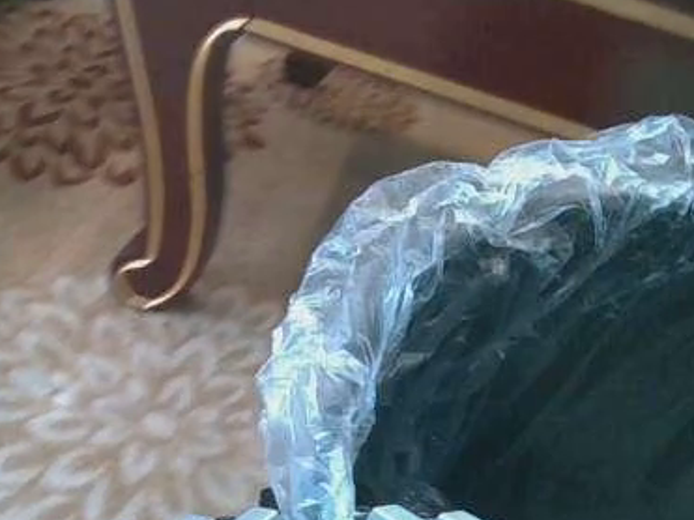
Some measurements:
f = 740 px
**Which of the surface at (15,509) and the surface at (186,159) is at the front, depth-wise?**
surface at (15,509)

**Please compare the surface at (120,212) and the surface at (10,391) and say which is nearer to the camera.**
surface at (10,391)

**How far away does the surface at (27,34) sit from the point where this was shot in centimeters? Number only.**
120.2

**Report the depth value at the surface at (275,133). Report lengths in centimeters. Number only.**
117.1

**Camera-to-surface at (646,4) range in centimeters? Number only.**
53.0

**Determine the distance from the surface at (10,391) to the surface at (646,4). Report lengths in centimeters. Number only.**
57.8

